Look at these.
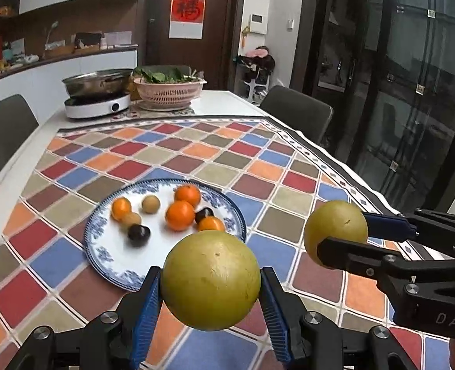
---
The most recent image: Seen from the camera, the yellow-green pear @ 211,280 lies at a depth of 8.8 centimeters.
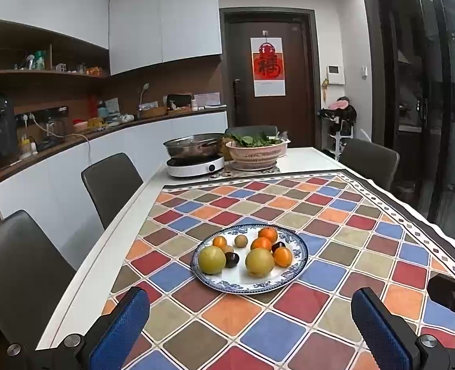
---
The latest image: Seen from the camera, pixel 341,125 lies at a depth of 211.8 centimeters.
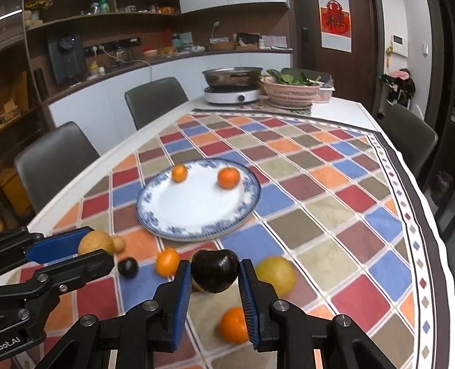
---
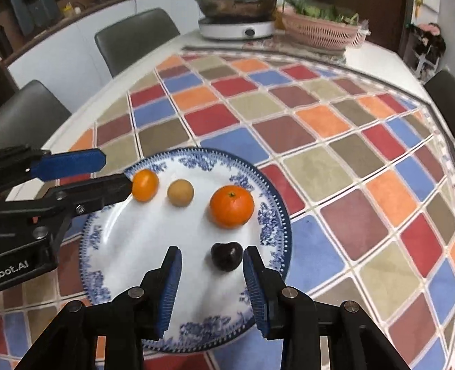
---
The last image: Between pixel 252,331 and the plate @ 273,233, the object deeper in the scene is the plate @ 273,233.
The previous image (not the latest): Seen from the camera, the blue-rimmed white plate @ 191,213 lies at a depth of 33.6 centimeters.
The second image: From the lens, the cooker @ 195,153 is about 97.3 centimeters away.
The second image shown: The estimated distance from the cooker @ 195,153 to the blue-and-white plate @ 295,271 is 69.1 centimeters.
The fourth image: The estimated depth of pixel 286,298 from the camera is 6.9 centimeters.
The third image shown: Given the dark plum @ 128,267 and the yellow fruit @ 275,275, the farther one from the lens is the dark plum.
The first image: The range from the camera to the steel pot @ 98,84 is 64.0 centimeters.
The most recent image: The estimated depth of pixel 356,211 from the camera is 20.4 centimeters.
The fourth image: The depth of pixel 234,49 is 48.9 centimeters.
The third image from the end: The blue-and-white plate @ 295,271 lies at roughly 38.2 centimeters from the camera.
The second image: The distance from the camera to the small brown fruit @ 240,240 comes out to 48.3 centimeters.
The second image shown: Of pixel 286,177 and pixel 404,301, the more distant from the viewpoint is pixel 286,177.
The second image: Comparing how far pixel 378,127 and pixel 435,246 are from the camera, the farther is pixel 378,127.
